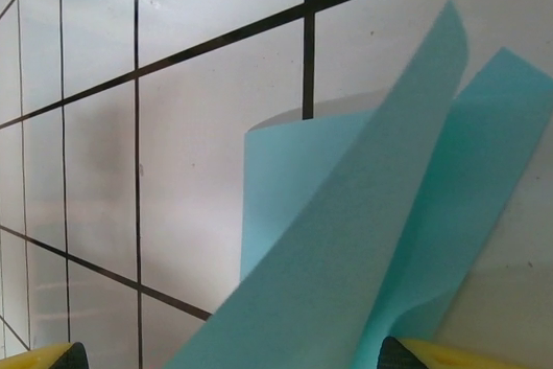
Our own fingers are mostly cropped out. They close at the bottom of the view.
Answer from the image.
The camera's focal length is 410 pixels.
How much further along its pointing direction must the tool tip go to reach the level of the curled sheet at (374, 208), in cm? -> 1.4 cm
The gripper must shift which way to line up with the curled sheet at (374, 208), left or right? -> right
